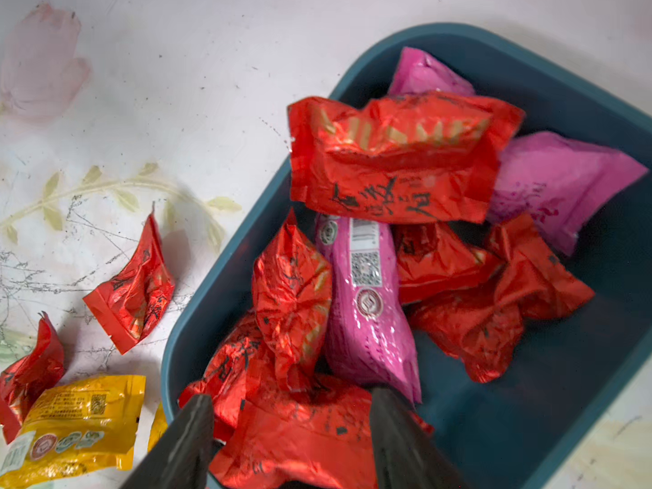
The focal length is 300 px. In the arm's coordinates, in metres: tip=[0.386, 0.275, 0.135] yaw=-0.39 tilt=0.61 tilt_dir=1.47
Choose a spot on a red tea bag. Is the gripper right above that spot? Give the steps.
Red tea bag: pixel (299, 441)
Spot straight below the gripper: (309, 368)
Gap right in the image: about -0.003 m
Gap up in the image: about -0.027 m
Image right, in the arm's axes = (cos(yaw), sin(yaw)) = (cos(-0.39), sin(-0.39)) = (0.925, -0.380)
Image up, in the arm's axes = (-sin(yaw), cos(yaw)) = (0.380, 0.925)
Move = gap right * image right + gap up * image up = -0.003 * (0.925, -0.380) + (-0.027) * (0.380, 0.925) = (-0.013, -0.024) m
Target = tip + move = (0.386, 0.275) + (-0.013, -0.024) = (0.373, 0.251) m
Length of the move = sqrt((-0.013)^2 + (-0.024)^2) = 0.027 m
Lined up (within 0.02 m)? 0.027 >= 0.02, so no
